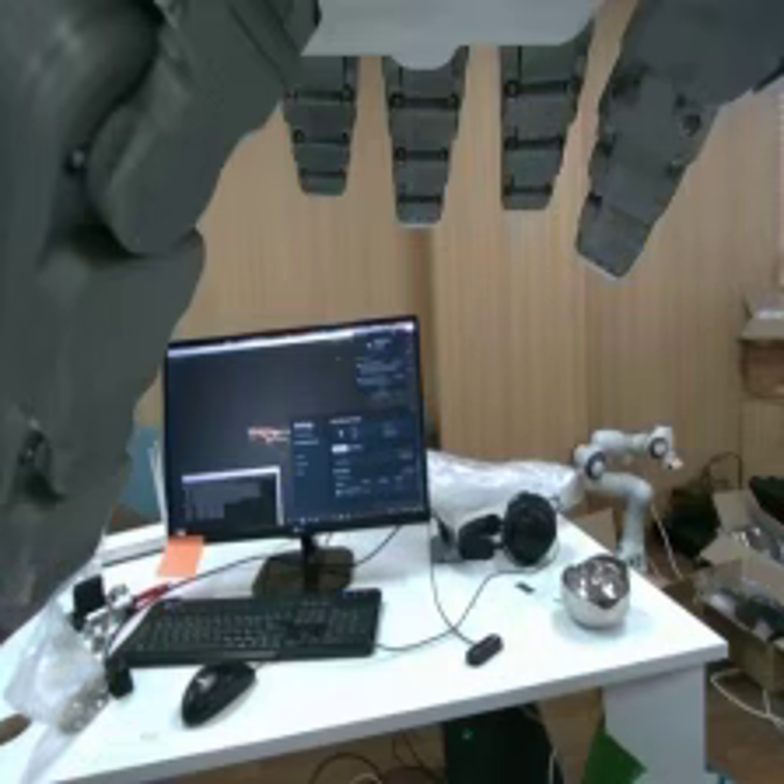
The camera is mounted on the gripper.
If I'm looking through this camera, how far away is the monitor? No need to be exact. I'd say 100 cm.
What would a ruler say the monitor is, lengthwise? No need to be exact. 53 cm end to end.
